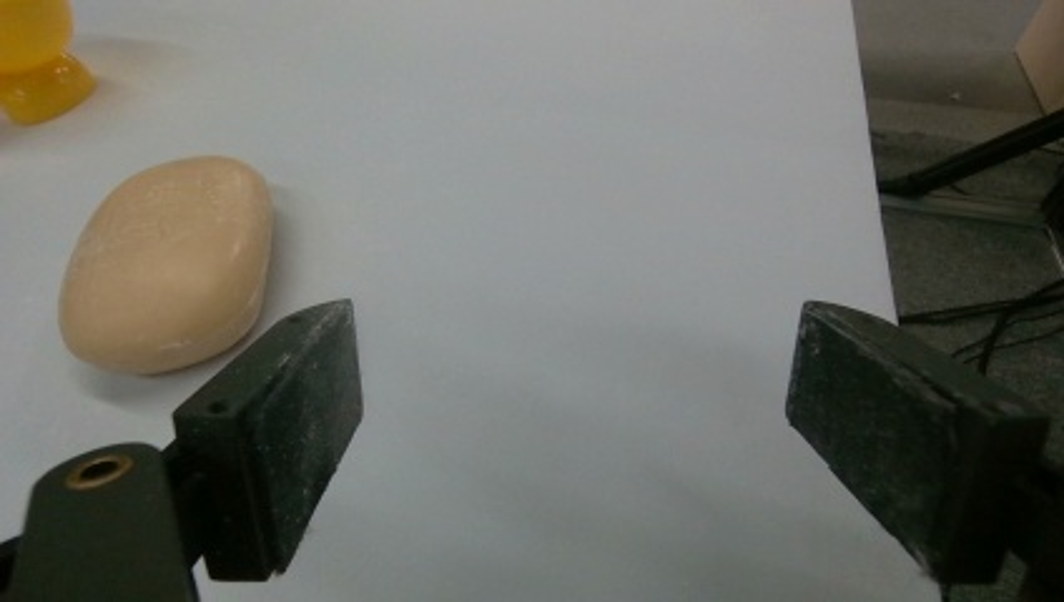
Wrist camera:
Let's figure out how wide the roll is. Answer in millimeters. Answer in a sentence. It measures about 55 mm.
From the camera, how far is the roll, in millimeters? Tell me briefly. Approximately 147 mm.
